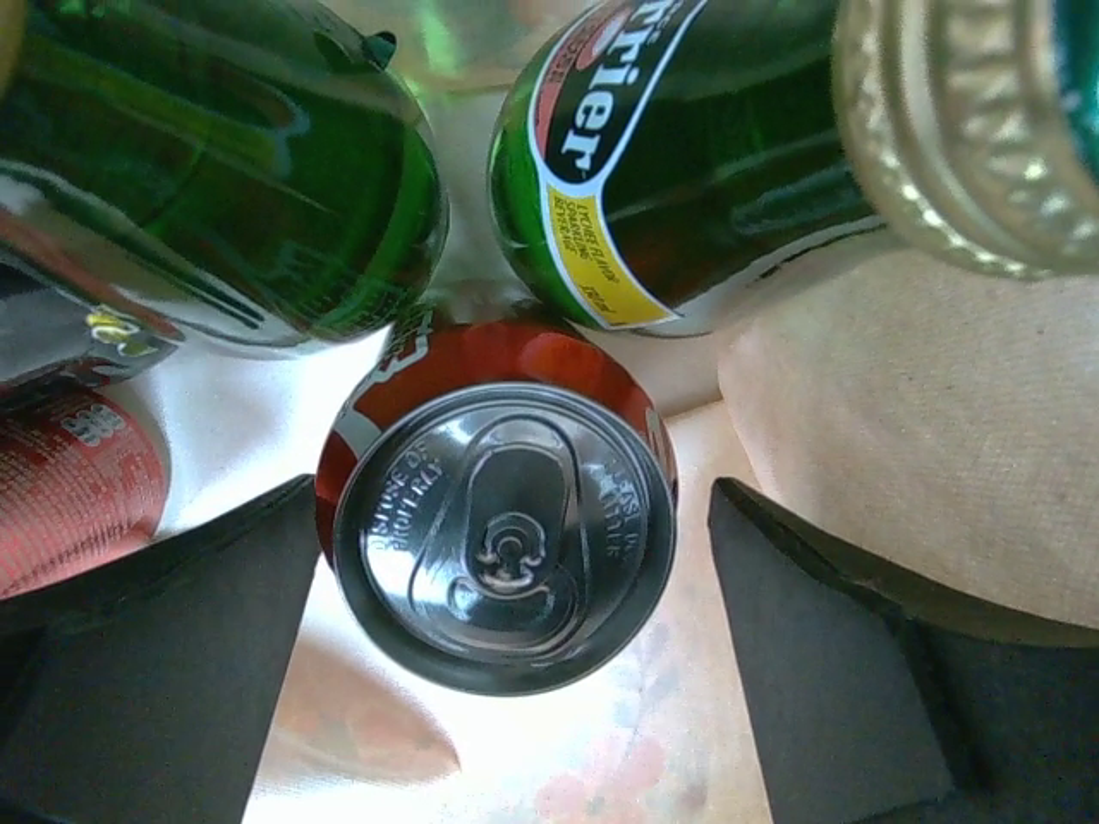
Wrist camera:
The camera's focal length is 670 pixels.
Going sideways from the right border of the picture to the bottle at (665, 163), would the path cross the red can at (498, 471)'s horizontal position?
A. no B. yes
A

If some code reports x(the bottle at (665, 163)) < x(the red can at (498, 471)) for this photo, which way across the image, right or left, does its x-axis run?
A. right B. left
B

